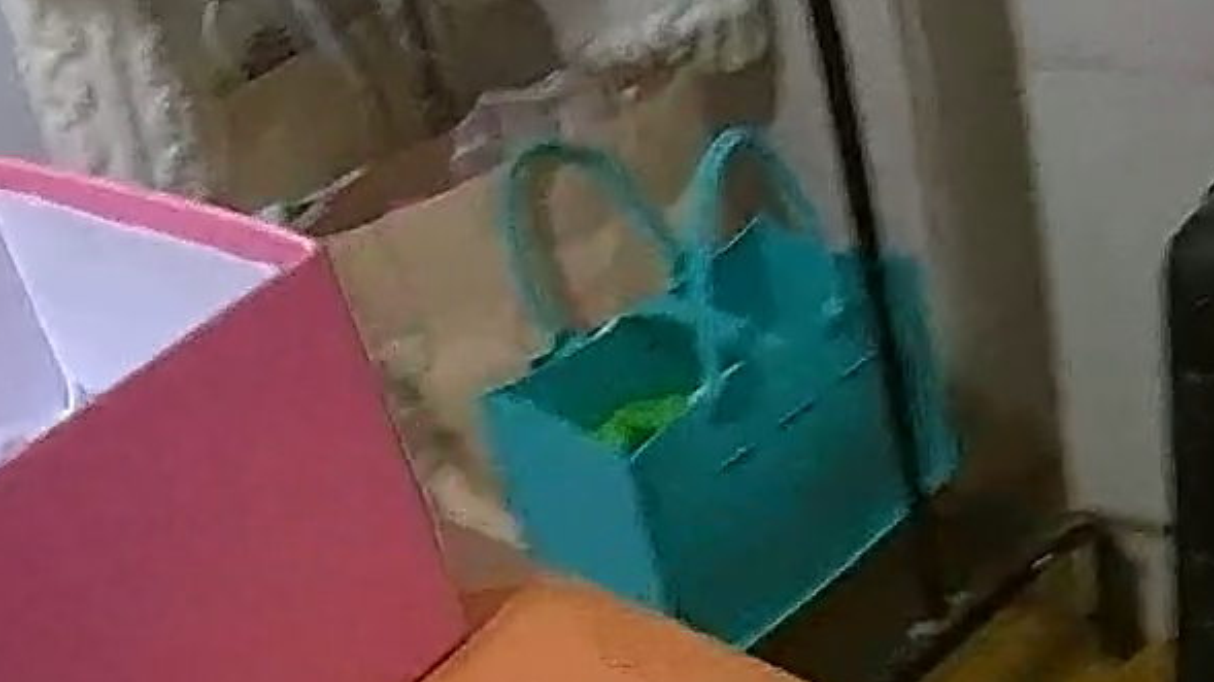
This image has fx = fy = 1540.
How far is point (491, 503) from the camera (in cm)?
125.5
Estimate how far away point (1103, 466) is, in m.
1.159
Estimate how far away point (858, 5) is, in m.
1.206
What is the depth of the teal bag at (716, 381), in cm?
108.3
